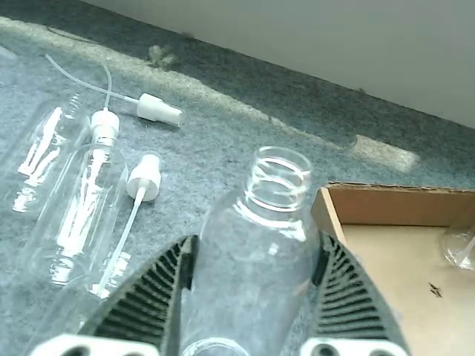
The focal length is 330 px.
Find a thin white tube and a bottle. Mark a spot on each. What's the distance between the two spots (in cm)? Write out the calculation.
Thin white tube: pixel (128, 99), depth ≈ 32.5 cm
Bottle: pixel (256, 259), depth ≈ 11.5 cm
Gap across the image ≈ 15.8 cm
Depth gap = 32.5 - 11.5 = 21.0 cm
Total distance = √(gap across the image² + depth gap²) = √(15.8² + 21.0²) = 26.3 cm
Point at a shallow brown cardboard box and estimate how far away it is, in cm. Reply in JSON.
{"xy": [391, 226], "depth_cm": 27.0}
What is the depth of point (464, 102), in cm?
39.2
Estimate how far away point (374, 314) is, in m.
0.088
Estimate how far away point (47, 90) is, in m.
0.328
